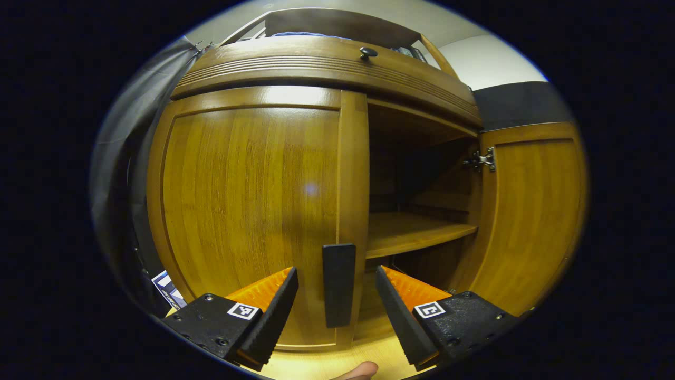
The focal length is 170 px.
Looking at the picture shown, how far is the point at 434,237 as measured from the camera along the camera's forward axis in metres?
0.242

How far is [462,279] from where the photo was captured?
0.259 metres

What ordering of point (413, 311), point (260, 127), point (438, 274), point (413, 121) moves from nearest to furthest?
point (413, 311)
point (260, 127)
point (413, 121)
point (438, 274)

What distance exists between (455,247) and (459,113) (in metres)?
0.329

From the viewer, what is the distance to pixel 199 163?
0.122m

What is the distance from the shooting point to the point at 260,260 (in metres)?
0.146

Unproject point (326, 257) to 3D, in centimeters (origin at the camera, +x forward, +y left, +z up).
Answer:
(14.3, 0.9, -6.7)

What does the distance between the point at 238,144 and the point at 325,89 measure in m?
0.111

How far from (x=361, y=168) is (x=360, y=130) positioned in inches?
1.85

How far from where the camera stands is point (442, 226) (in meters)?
0.301

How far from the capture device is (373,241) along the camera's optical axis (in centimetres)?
24.3

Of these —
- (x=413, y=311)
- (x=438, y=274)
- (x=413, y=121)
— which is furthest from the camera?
(x=438, y=274)

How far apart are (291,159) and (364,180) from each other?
2.99 inches

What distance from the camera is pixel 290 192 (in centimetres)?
15.2

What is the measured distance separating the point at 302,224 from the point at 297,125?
4.27 inches

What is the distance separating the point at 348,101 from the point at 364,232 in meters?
0.163

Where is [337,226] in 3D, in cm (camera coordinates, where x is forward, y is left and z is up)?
(16.7, -0.1, -3.8)

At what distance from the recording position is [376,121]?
0.231m

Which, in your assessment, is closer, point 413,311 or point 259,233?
point 413,311

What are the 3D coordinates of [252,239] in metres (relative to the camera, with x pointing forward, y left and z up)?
(0.144, 0.082, -0.051)

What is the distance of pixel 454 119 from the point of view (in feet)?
0.673

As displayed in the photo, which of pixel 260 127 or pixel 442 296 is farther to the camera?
pixel 260 127

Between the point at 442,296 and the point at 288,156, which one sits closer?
the point at 442,296
